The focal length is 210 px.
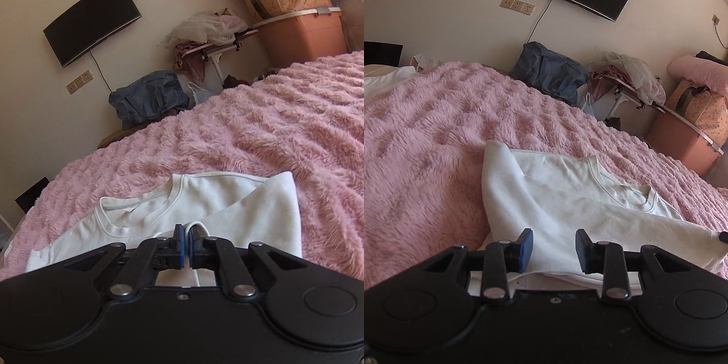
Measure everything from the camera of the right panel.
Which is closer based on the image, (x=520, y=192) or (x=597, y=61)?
(x=520, y=192)

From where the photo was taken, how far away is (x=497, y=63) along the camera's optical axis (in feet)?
4.609

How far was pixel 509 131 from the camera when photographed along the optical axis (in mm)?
380

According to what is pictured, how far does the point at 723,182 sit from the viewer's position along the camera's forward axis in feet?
3.925

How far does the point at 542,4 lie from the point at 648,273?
1741mm

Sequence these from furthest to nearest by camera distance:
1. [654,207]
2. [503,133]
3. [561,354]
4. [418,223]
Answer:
[654,207] → [503,133] → [418,223] → [561,354]

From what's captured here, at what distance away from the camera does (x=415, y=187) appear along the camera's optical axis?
8.09 inches

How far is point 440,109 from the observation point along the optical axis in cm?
34.2

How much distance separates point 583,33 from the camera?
1.279 m

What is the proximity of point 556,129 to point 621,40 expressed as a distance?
1.374 m

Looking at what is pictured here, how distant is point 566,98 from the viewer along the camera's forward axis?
54.85 inches

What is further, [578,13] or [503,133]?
[578,13]

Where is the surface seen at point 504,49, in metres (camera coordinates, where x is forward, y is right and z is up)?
(1.346, -0.327, 1.008)

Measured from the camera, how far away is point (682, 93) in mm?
1257

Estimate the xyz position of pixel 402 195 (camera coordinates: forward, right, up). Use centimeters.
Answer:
(18.9, -15.6, -1.4)

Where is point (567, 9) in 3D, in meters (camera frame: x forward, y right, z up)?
(1.168, 0.137, 1.295)

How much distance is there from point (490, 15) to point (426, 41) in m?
0.566

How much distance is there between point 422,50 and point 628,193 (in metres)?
1.837

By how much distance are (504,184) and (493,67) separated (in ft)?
4.945

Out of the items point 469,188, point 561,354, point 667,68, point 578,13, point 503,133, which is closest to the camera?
point 561,354

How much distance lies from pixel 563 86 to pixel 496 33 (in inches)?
27.56

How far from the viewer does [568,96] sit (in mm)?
1389
